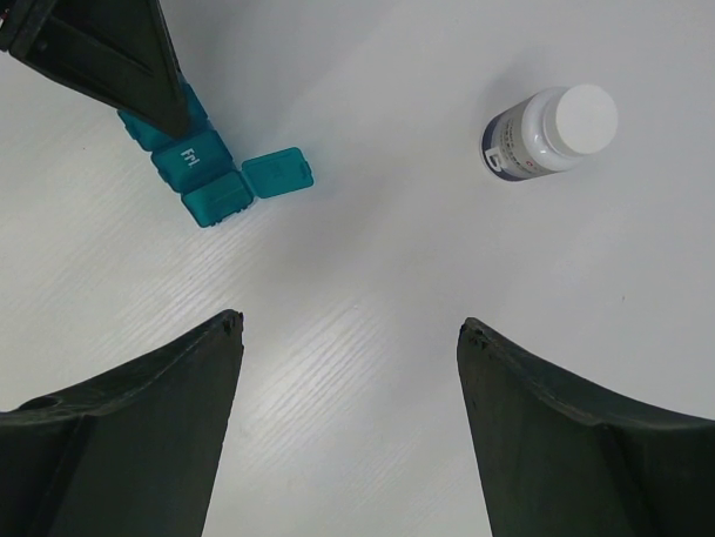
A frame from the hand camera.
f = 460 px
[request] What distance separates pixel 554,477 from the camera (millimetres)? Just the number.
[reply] 76
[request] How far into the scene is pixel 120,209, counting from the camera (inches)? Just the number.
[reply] 11.6
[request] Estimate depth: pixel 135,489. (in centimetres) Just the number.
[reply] 8.0
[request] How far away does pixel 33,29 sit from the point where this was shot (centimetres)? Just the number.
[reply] 17.8
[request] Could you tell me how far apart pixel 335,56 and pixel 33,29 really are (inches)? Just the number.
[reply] 7.1
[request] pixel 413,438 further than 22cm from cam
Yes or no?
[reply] yes
